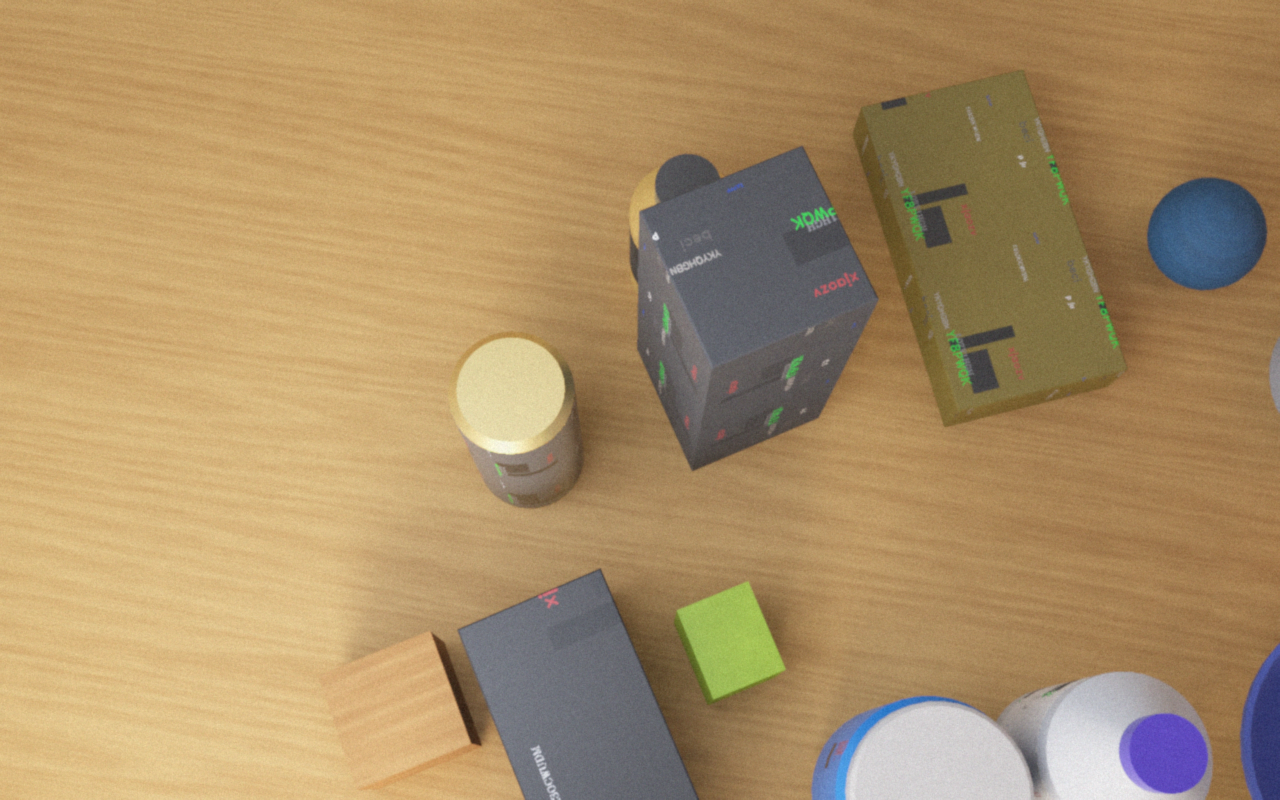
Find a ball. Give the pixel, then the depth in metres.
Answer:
(1207, 233), 0.720 metres

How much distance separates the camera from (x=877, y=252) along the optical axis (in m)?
0.77

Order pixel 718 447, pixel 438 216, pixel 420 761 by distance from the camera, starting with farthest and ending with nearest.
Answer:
pixel 438 216 > pixel 718 447 > pixel 420 761

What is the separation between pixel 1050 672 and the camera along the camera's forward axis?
0.72 meters

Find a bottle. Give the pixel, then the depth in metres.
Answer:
[1111,740], 0.584 metres

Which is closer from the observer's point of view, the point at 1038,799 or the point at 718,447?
the point at 1038,799

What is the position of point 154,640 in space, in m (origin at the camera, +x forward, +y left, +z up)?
(0.721, 0.237, -0.117)

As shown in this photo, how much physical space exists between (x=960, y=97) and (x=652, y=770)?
1.229ft

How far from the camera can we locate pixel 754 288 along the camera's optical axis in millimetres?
567

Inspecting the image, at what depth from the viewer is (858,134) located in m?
0.78

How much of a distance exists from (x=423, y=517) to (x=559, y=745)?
0.509 ft

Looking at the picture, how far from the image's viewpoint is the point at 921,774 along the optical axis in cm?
60.0

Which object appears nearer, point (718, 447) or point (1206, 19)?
point (718, 447)

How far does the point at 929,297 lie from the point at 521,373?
8.97 inches

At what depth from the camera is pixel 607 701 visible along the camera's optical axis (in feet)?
2.10

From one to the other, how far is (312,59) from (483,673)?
1.179ft

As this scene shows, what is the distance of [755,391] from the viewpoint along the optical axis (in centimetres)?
62.9

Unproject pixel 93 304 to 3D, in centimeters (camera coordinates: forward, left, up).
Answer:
(76.4, 28.3, 4.9)

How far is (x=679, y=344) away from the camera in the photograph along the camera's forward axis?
24.15 inches
